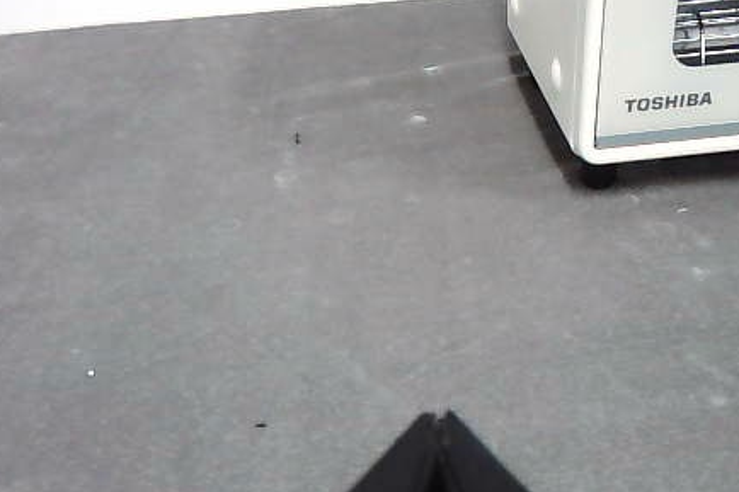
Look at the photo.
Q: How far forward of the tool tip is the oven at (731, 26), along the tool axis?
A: About 25.4 cm.
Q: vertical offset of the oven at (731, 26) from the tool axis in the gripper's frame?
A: 5.7 cm up.
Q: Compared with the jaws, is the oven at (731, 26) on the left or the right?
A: Right.
